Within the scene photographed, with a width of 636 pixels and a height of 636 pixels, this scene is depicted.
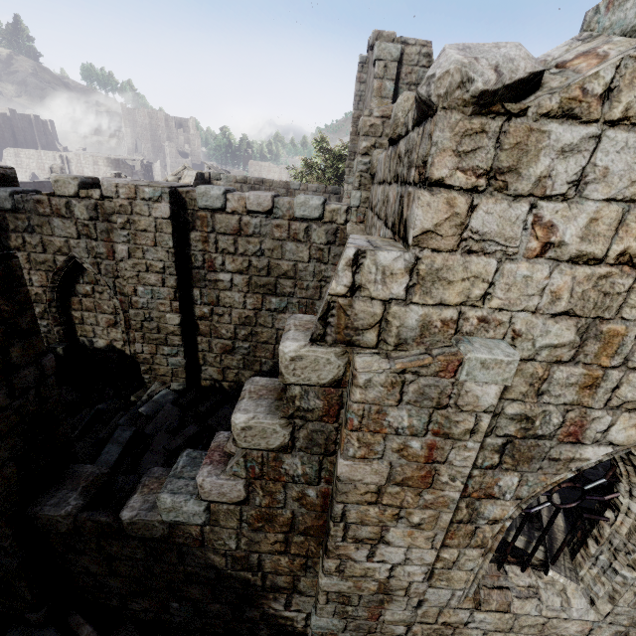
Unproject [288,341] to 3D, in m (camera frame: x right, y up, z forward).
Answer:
(-0.28, -0.22, 3.02)

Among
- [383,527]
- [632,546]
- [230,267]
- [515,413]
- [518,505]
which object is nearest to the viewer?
[515,413]

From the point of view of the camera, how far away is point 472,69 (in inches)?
79.8

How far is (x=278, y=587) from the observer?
15.3 ft

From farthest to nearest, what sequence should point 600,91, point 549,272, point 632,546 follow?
point 632,546 → point 549,272 → point 600,91

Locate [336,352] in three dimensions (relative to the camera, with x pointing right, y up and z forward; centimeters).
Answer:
(17, -32, 298)

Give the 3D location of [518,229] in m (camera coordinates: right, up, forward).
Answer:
(1.57, 0.70, 2.49)

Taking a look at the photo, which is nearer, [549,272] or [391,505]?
[549,272]

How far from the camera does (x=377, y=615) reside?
4266 mm

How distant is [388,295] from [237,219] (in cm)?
572

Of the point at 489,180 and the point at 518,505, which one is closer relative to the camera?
the point at 489,180

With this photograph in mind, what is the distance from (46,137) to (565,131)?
71.8m

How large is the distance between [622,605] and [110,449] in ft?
30.1

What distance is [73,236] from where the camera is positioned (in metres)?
7.84

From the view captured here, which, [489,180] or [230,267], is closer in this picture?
[489,180]

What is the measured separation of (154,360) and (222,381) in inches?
75.3

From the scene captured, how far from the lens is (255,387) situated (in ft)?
12.7

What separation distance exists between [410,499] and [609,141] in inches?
137

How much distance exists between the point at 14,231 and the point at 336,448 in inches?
377

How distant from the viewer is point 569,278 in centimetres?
263

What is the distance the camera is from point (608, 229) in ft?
8.07

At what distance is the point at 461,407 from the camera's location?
282cm

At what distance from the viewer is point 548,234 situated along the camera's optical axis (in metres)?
2.49
